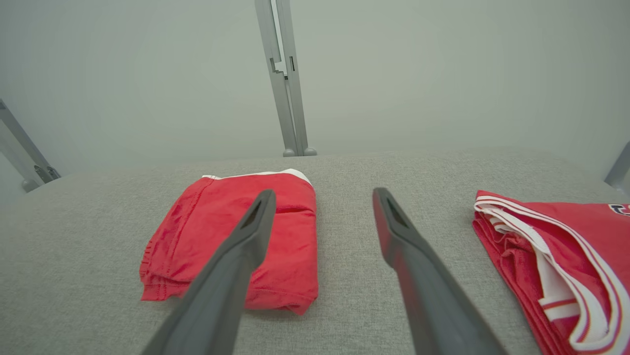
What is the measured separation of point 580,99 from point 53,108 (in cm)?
158.3

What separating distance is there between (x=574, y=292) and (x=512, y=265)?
5.2cm

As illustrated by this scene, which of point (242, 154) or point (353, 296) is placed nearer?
point (353, 296)

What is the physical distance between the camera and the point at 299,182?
0.300 metres

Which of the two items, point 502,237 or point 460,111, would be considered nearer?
point 502,237

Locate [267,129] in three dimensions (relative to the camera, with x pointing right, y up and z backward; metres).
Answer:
(-0.141, 0.142, -0.741)

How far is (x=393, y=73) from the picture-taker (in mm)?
619

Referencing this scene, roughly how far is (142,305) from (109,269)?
78 mm

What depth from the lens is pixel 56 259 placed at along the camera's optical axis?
28.6 cm

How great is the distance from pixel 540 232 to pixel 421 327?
0.770ft

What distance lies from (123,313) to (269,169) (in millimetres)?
264

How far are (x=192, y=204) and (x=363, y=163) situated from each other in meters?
0.263

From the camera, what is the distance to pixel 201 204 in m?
0.265

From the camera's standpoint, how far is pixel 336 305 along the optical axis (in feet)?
0.683

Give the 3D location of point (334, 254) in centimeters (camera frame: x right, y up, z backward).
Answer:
(2.1, -8.1, -25.0)

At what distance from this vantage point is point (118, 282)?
0.817ft

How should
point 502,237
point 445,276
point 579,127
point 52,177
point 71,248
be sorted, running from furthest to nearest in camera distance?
point 52,177 > point 579,127 > point 71,248 > point 502,237 > point 445,276

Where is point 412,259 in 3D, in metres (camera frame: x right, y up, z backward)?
(0.029, -0.025, -0.072)

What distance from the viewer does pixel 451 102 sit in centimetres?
64.0

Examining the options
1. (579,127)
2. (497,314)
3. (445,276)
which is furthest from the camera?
(579,127)

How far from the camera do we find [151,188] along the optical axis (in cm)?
40.2

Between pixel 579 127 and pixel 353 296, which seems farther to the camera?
pixel 579 127

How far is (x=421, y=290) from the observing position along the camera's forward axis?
0.208 feet
